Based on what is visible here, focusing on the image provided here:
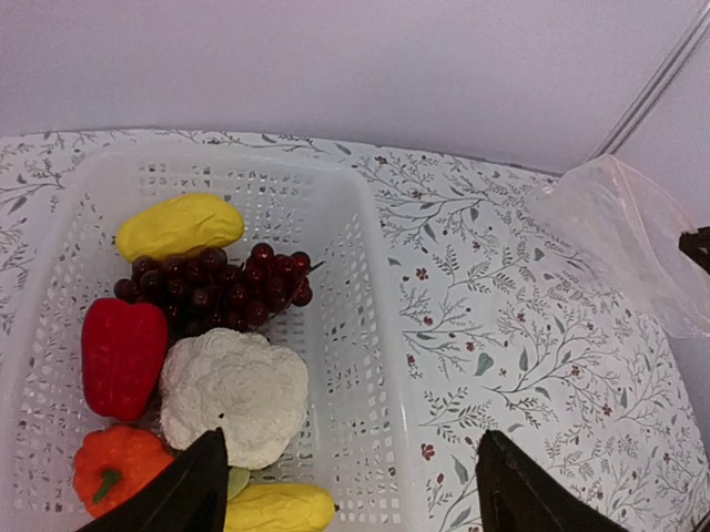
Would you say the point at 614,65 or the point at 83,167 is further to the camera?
the point at 614,65

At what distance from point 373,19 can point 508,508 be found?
0.488 metres

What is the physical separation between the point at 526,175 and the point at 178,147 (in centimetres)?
59.2

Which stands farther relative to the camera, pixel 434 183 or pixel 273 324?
pixel 434 183

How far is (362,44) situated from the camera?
1.417ft

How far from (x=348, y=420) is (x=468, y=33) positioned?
1.610 feet

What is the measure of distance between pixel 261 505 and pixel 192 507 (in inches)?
6.99

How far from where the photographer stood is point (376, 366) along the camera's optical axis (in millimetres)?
256

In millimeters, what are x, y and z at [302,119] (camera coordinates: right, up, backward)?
(-70, 202, -510)

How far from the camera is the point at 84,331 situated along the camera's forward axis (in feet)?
0.738

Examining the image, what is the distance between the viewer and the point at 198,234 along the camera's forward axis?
30.1cm

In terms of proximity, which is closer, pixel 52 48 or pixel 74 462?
pixel 74 462

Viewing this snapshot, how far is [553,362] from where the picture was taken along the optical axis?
41.2 centimetres

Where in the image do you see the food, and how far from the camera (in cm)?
(233, 388), 22.5 cm

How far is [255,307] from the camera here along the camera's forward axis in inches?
11.23

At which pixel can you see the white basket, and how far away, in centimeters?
[355, 255], 31.4 centimeters

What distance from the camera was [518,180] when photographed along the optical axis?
2.038 feet

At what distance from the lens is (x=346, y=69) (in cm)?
45.8

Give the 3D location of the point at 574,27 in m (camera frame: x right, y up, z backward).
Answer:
(0.342, 0.359, -0.434)
